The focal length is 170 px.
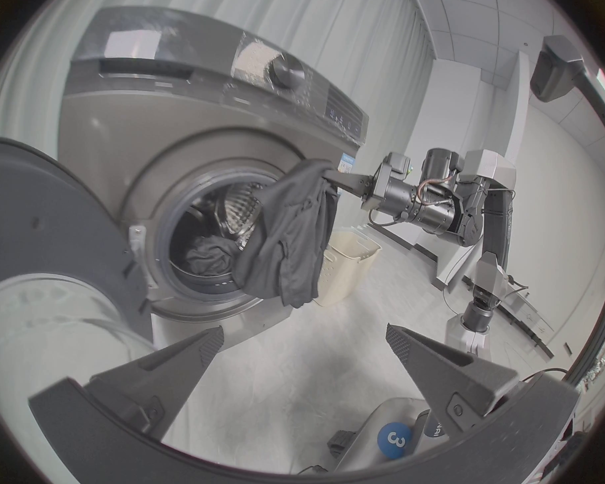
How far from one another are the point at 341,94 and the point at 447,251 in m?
2.252

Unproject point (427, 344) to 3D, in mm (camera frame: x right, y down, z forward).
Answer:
(60, 50, 64)

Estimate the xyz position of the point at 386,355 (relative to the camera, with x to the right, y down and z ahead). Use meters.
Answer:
(0.425, 0.575, 0.725)

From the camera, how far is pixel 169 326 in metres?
0.310

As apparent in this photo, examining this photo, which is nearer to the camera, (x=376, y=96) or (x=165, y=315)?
(x=165, y=315)

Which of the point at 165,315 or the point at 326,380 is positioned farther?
the point at 326,380

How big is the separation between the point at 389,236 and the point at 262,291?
2618 mm

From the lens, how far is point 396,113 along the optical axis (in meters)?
1.395

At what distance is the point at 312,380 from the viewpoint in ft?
1.800

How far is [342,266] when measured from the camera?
0.756 metres

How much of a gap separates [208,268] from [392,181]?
1.554ft

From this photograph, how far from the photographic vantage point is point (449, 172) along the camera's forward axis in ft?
0.642

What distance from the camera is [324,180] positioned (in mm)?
260

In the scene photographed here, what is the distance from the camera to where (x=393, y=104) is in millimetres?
1277

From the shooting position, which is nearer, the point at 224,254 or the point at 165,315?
the point at 165,315

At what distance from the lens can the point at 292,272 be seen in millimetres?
281

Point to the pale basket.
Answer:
[348, 256]

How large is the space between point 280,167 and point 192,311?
38.1 cm
